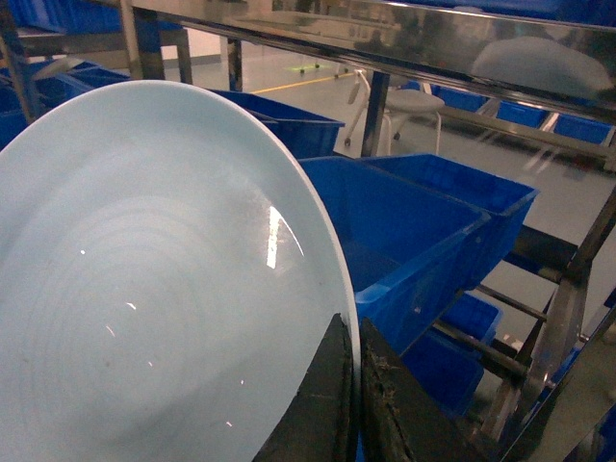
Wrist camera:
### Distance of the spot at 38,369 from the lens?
About 13.5cm.

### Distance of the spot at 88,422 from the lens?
About 12.8cm.

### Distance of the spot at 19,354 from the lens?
About 13.5cm.

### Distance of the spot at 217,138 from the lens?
About 12.4cm.

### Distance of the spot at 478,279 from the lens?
About 78.1cm.

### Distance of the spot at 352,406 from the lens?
About 8.9cm.

